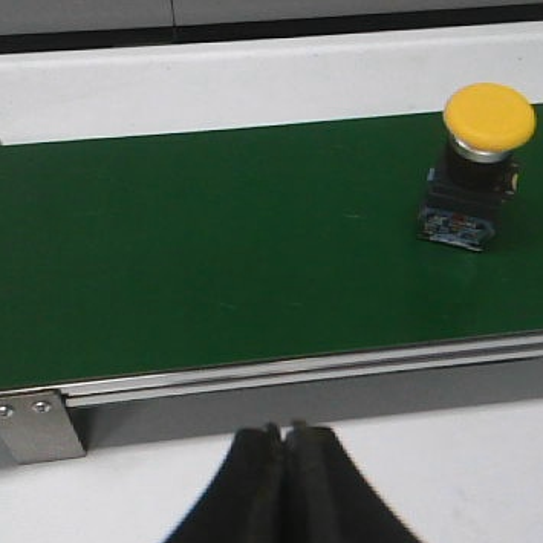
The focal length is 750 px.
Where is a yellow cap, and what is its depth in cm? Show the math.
Pixel: (487, 113)
Opposite edges: (444, 117), (534, 117)
Apparent size = 534 - 444 = 90 px
True size ≈ 3.6 cm
Depth = focal length * true size / apparent size = 750 * 3.6 / 90 = 30.0 cm
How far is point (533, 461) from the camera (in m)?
0.38
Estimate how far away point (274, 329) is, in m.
0.34
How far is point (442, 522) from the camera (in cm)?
36.4
